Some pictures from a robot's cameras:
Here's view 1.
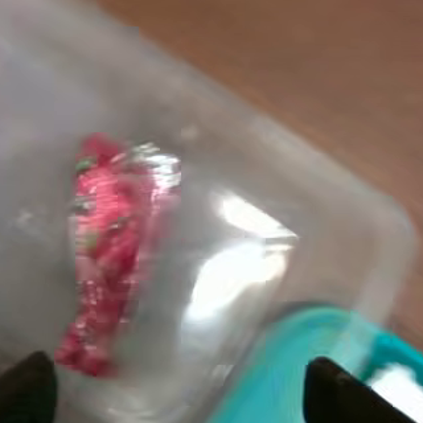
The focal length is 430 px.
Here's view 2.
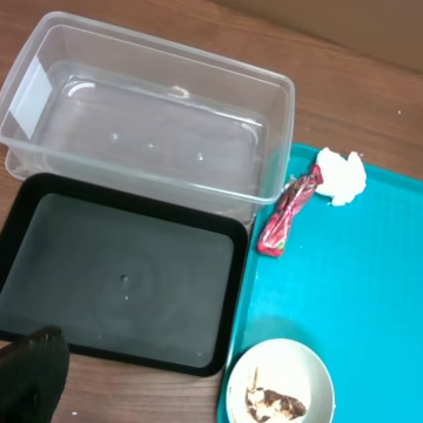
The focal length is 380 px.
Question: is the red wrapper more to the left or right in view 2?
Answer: right

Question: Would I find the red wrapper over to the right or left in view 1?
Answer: left

